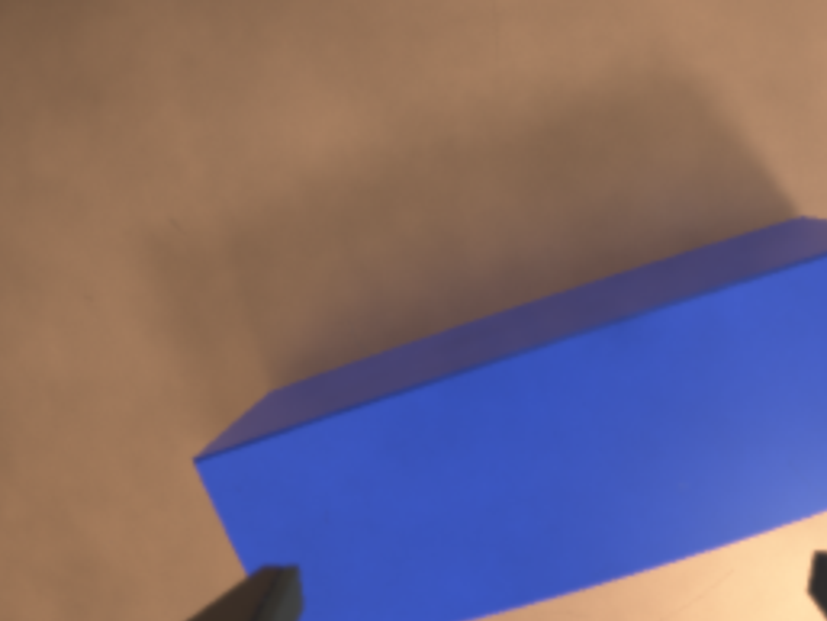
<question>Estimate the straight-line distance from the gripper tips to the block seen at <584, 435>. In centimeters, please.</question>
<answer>4.7 cm</answer>
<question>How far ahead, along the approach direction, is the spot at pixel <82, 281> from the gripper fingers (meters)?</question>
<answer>0.110 m</answer>
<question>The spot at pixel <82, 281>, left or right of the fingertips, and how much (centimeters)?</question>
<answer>13.3 cm left</answer>
